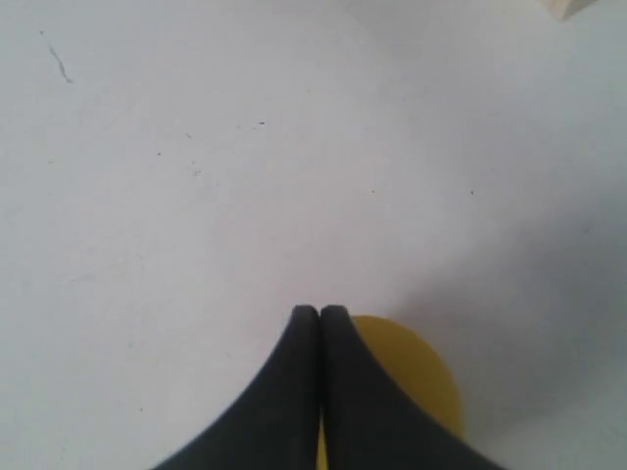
farthest of the surface at (547, 272) and the surface at (22, 44):
surface at (22, 44)
direct distance the surface at (440, 124)–the surface at (22, 44) (millimeters):
220
the surface at (440, 124) camera depth (millimeters):
200
the surface at (179, 218) depth (from camera) (millimeters):
206
the surface at (167, 288) camera distance (millimeters):
197
the surface at (179, 218)–the surface at (547, 272) distance (millimeters):
145
